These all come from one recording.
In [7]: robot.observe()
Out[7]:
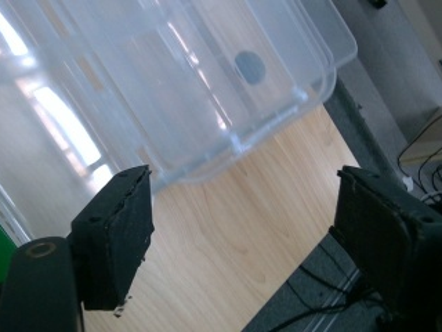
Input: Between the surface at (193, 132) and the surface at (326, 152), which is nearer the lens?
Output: the surface at (193, 132)
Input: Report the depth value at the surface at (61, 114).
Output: approximately 12 inches
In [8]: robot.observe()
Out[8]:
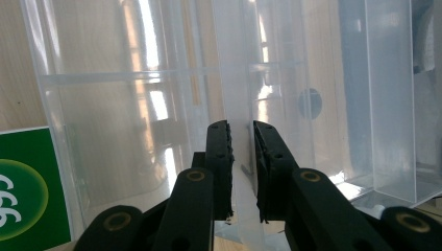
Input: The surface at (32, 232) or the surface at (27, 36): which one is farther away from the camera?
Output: the surface at (27, 36)
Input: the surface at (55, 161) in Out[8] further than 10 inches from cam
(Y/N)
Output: N
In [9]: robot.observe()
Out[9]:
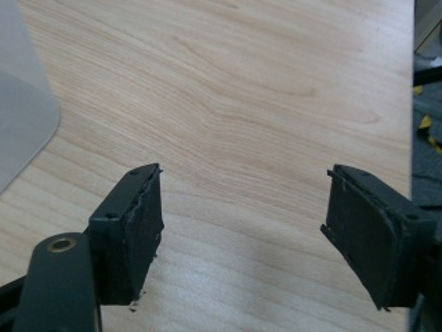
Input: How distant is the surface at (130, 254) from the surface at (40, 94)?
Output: approximately 5 inches
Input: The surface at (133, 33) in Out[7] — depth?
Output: approximately 14 inches
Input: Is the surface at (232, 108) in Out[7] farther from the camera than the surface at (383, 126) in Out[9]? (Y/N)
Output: Y
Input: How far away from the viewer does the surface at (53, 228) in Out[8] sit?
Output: approximately 6 inches
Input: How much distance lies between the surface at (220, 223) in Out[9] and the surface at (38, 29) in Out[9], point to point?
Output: approximately 7 inches
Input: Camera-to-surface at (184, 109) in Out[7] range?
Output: approximately 14 inches
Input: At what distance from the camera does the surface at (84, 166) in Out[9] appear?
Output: approximately 6 inches
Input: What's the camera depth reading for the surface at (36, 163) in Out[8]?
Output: approximately 6 inches
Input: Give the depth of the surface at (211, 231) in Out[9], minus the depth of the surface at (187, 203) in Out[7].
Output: -8 inches
